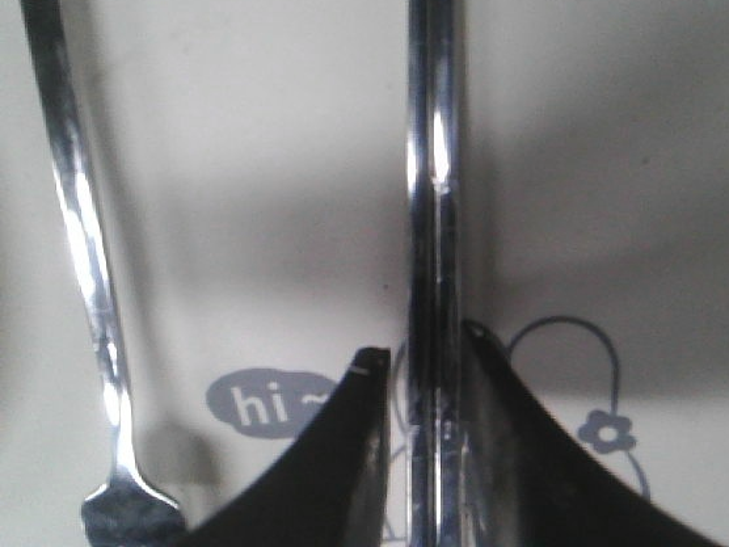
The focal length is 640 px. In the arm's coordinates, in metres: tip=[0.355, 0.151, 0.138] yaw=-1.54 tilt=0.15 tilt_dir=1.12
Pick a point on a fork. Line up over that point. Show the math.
Fork: at (126, 513)
Going straight down, the gripper lands at: (441, 351)
Gap right in the image: about -0.066 m
Gap up in the image: about -0.034 m
Image right, in the arm's axes = (cos(yaw), sin(yaw)) = (cos(-1.54), sin(-1.54)) = (0.031, -1.000)
Image up, in the arm's axes = (-sin(yaw), cos(yaw)) = (1.000, 0.031)
Move = gap right * image right + gap up * image up = -0.066 * (0.031, -1.000) + (-0.034) * (1.000, 0.031) = (-0.036, 0.065) m
Goal = tip + move = (0.355, 0.151) + (-0.036, 0.065) = (0.319, 0.216) m
Distance to move = sqrt((-0.036)^2 + 0.065^2) = 0.074 m
Lined up before moving (within 0.02 m)? 0.074 >= 0.02, so no
